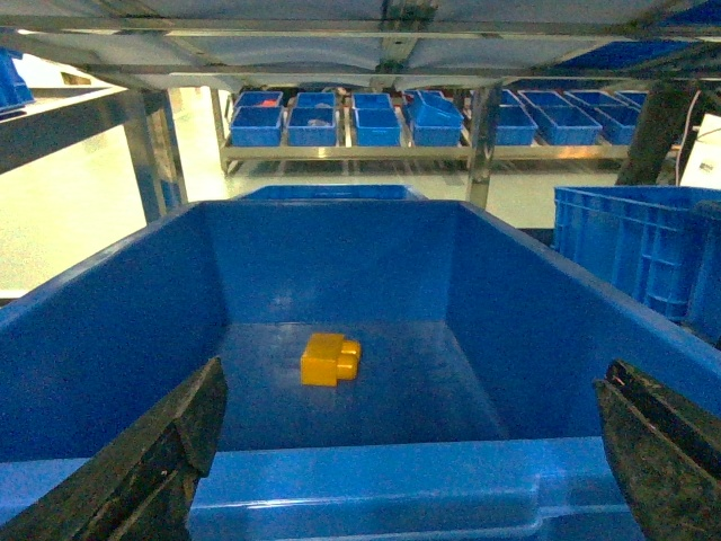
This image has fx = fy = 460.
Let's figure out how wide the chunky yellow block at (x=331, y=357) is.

62 mm

